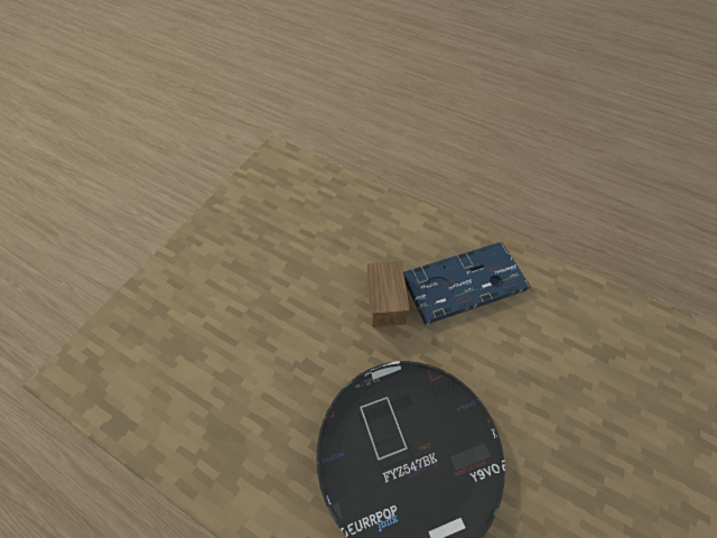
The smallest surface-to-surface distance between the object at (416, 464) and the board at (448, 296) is 5.8 cm.
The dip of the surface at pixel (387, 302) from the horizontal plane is 0 deg.
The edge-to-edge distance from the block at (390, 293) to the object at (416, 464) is 5.5 cm.
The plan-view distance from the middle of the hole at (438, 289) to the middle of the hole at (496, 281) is 8.1 cm.
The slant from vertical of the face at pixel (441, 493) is 90 deg.
